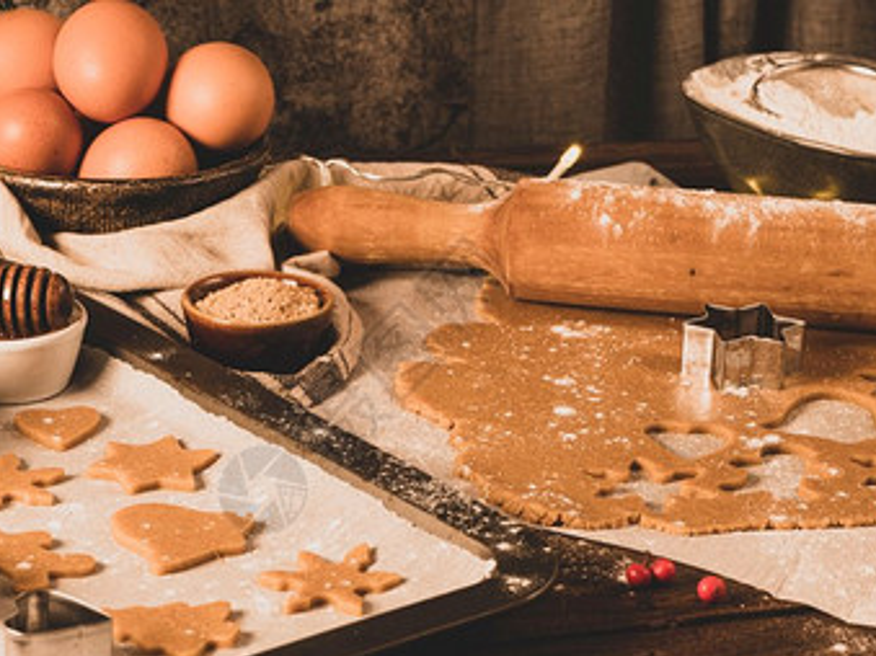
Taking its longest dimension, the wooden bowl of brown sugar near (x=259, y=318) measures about 0.07 m.
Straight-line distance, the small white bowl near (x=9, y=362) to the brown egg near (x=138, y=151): 0.22 m.
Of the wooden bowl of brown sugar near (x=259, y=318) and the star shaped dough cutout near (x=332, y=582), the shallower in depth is the star shaped dough cutout.
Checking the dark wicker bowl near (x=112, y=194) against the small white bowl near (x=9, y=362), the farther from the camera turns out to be the dark wicker bowl.
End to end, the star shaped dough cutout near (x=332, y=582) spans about 0.06 m.
